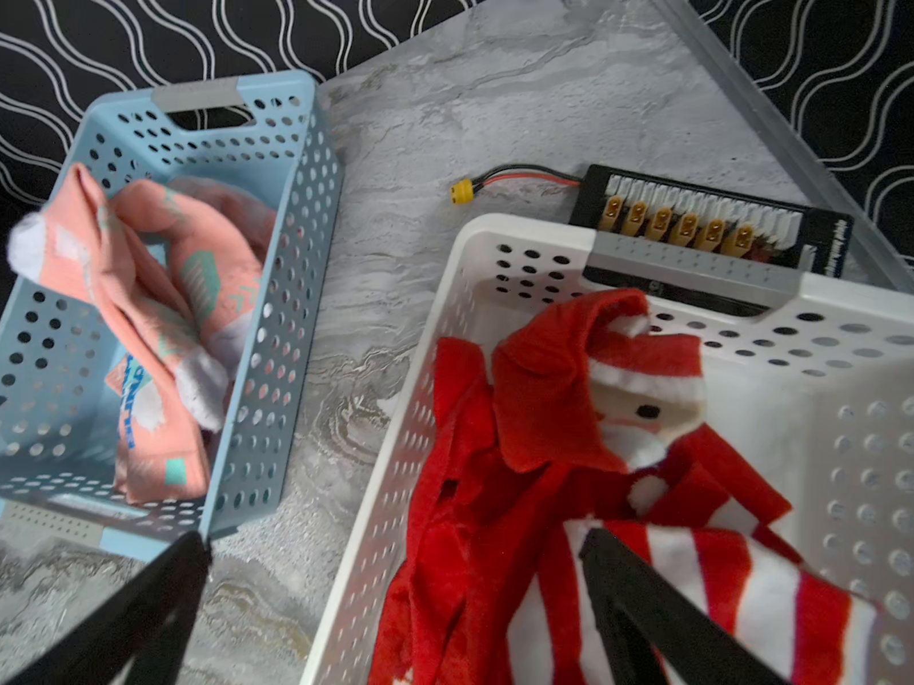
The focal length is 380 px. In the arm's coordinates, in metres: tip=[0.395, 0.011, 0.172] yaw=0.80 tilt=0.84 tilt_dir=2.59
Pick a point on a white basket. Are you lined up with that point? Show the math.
White basket: at (462, 265)
Going straight down, the gripper lands at: (445, 523)
Gap right in the picture: about 0.014 m
Gap up in the picture: about 0.119 m
Picture right, in the arm's axes = (cos(yaw), sin(yaw)) = (cos(0.80), sin(0.80)) = (0.697, 0.717)
Picture up, in the arm's axes = (-sin(yaw), cos(yaw)) = (-0.717, 0.697)
Move = gap right * picture right + gap up * picture up = 0.014 * (0.697, 0.717) + 0.119 * (-0.717, 0.697) = (-0.076, 0.093) m
Target = tip + move = (0.395, 0.011) + (-0.076, 0.093) = (0.319, 0.104) m
Length of the move = sqrt((-0.076)^2 + 0.093^2) = 0.120 m
Lined up (within 0.02 m)? 0.120 >= 0.02, so no
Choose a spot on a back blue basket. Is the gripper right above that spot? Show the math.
Back blue basket: at (282, 297)
Going straight down, the gripper lands at: (445, 523)
Gap right in the picture: about -0.107 m
Gap up in the picture: about 0.125 m
Picture right, in the arm's axes = (cos(yaw), sin(yaw)) = (cos(0.80), sin(0.80)) = (0.697, 0.717)
Picture up, in the arm's axes = (-sin(yaw), cos(yaw)) = (-0.717, 0.697)
Move = gap right * picture right + gap up * picture up = -0.107 * (0.697, 0.717) + 0.125 * (-0.717, 0.697) = (-0.164, 0.010) m
Target = tip + move = (0.395, 0.011) + (-0.164, 0.010) = (0.231, 0.021) m
Length of the move = sqrt((-0.164)^2 + 0.010^2) = 0.164 m
Lined up (within 0.02 m)? 0.164 >= 0.02, so no
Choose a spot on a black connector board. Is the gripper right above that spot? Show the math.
Black connector board: at (710, 220)
Going straight down, the gripper lands at: (445, 523)
Gap right in the picture: about 0.163 m
Gap up in the picture: about 0.158 m
Picture right, in the arm's axes = (cos(yaw), sin(yaw)) = (cos(0.80), sin(0.80)) = (0.697, 0.717)
Picture up, in the arm's axes = (-sin(yaw), cos(yaw)) = (-0.717, 0.697)
Move = gap right * picture right + gap up * picture up = 0.163 * (0.697, 0.717) + 0.158 * (-0.717, 0.697) = (0.000, 0.227) m
Target = tip + move = (0.395, 0.011) + (0.000, 0.227) = (0.395, 0.238) m
Length of the move = sqrt(0.000^2 + 0.227^2) = 0.227 m
Lined up (within 0.02 m)? 0.227 >= 0.02, so no
